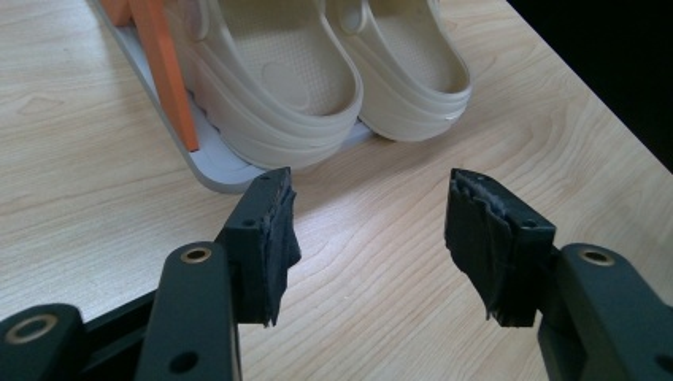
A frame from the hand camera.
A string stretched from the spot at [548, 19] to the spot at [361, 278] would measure 576 millimeters.
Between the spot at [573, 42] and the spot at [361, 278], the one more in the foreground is the spot at [361, 278].
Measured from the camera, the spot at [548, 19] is 556 millimeters away.
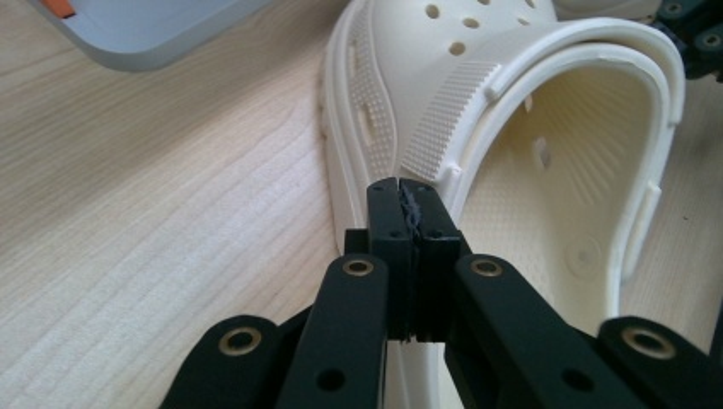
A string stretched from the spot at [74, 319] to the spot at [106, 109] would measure 87 millimeters.
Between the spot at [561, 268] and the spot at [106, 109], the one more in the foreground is the spot at [106, 109].
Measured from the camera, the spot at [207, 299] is 144 millimeters away.
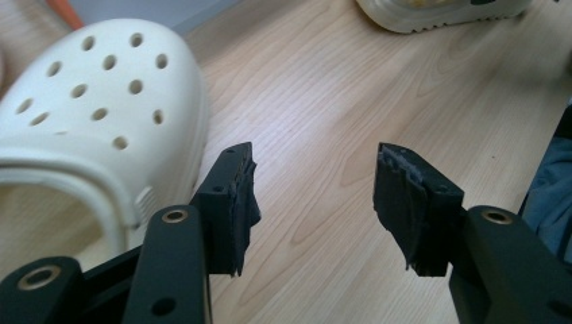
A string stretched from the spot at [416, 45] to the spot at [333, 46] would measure 95 millimeters.
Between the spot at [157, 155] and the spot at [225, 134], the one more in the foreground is the spot at [157, 155].
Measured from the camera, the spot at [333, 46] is 281 millimeters away.
